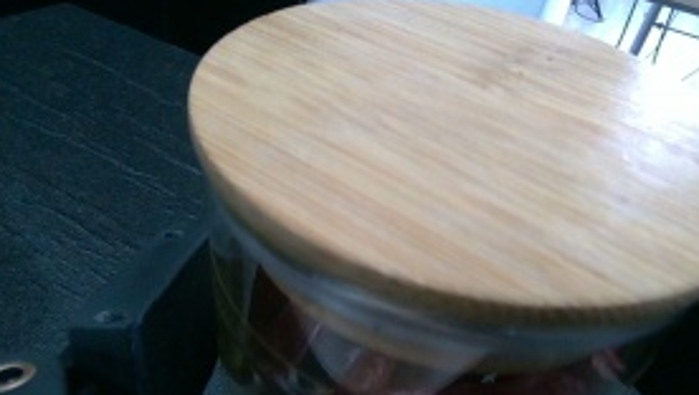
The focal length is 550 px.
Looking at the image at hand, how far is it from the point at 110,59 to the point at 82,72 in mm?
17

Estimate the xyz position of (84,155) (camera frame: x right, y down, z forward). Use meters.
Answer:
(-0.089, -0.014, 0.188)

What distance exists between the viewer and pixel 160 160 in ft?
0.63

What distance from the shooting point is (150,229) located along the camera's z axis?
0.16 m

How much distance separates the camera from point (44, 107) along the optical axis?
20.7cm

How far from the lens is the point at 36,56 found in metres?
0.24

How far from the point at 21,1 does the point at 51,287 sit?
1.35m

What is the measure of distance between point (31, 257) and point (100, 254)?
0.67 inches

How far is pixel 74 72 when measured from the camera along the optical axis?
0.23 metres

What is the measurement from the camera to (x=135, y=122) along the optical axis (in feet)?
0.68

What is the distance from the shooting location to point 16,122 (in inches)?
7.73

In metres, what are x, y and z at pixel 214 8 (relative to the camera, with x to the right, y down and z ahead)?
(-0.378, -0.527, 1.571)

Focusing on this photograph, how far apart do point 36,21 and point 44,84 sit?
0.210 ft

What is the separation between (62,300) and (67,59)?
14.0 cm

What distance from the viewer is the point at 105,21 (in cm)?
27.7

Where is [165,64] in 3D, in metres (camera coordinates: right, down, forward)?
(-0.082, -0.059, 0.250)

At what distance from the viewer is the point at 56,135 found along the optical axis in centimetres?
19.4

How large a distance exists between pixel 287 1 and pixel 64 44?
1.33 metres
